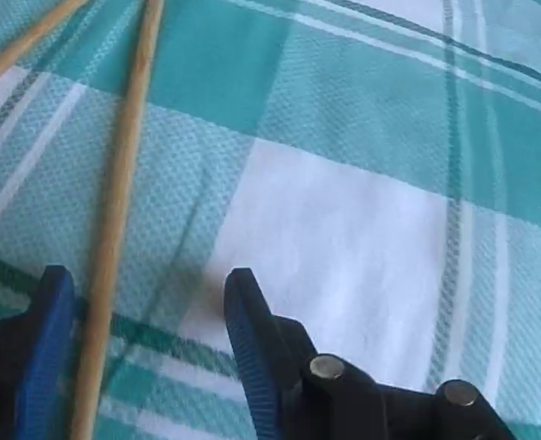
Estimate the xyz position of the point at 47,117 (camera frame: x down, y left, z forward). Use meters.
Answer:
(-0.036, 0.080, 0.149)

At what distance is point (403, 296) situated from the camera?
0.143 m

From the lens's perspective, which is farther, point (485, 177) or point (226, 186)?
point (485, 177)

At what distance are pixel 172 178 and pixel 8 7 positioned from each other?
12.5 cm

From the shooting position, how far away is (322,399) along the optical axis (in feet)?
0.247

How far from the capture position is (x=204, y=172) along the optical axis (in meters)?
0.151

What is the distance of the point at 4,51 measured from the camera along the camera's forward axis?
0.524 feet

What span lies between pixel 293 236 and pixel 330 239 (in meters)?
0.012

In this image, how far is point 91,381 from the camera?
0.111m

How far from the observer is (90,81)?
0.527 feet

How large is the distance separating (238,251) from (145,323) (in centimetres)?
3.5

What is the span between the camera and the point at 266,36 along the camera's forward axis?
188 mm

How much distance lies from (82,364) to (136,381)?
0.015m

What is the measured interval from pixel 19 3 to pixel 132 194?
12.2 centimetres

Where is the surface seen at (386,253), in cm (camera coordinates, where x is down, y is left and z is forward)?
(1.1, -3.8, 14.9)

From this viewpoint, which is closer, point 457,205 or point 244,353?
point 244,353

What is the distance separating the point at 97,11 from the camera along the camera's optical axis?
0.178 meters

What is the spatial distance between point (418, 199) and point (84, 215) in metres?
0.115

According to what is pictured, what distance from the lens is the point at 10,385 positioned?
64 millimetres

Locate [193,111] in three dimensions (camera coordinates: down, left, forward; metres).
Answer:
(-0.039, 0.027, 0.162)

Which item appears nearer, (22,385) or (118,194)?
(22,385)

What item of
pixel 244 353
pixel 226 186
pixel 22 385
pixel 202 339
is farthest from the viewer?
pixel 226 186

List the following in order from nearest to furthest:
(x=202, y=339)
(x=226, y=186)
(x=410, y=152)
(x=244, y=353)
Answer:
(x=244, y=353) → (x=202, y=339) → (x=226, y=186) → (x=410, y=152)
